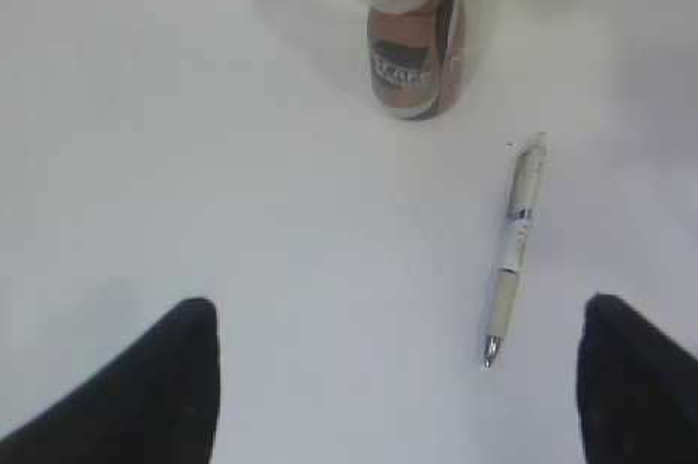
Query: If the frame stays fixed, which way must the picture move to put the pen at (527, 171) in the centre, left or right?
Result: left
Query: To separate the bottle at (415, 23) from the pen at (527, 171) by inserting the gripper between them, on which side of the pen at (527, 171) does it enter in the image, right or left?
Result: left
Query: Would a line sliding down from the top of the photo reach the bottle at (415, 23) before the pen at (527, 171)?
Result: yes
